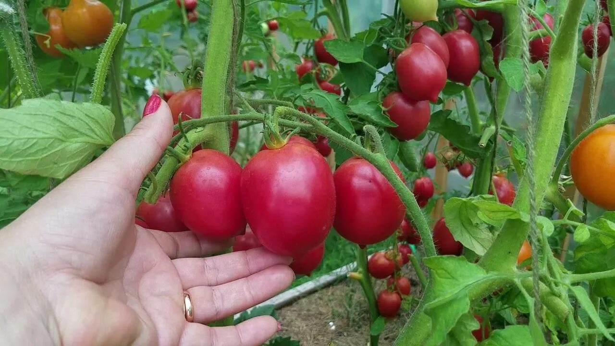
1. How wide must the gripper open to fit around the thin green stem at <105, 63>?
9 millimeters
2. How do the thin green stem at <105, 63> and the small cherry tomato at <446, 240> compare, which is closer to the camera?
the thin green stem
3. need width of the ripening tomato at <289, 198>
65 millimeters
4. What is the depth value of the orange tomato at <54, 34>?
670 millimeters
